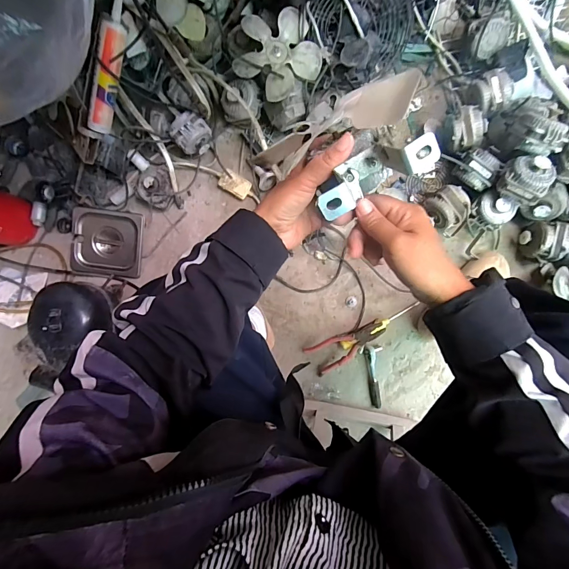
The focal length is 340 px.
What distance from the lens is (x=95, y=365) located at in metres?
0.288

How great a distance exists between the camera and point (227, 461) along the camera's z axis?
0.218m

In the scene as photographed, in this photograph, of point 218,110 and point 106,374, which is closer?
point 106,374

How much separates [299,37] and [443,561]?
85.1cm

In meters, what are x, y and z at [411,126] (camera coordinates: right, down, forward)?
(0.295, -0.366, 0.788)

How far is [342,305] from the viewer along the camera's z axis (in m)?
0.815

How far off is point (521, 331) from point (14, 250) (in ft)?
3.419

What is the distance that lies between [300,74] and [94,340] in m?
0.682

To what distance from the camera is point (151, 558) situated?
15.4 centimetres

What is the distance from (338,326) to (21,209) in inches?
33.58

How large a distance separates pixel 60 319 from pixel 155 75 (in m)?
0.552

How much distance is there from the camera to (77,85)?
27.34 inches

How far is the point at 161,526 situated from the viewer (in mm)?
164

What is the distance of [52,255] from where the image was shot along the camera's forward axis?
0.851m

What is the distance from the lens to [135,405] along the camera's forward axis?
26.9 cm

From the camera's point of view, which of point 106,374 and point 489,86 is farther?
point 489,86

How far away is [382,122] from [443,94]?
63.7 centimetres

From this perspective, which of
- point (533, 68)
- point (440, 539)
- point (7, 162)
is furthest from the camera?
point (7, 162)

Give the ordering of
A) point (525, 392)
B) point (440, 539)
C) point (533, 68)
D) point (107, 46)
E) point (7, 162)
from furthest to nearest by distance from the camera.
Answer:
point (7, 162)
point (533, 68)
point (107, 46)
point (525, 392)
point (440, 539)

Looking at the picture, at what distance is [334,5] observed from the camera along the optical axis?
70.7 centimetres

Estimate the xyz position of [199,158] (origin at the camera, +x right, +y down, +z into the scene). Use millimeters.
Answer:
(-202, -301, 805)

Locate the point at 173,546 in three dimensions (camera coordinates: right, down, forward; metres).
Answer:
(-0.054, 0.127, 0.164)

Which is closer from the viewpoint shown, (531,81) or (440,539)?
(440,539)
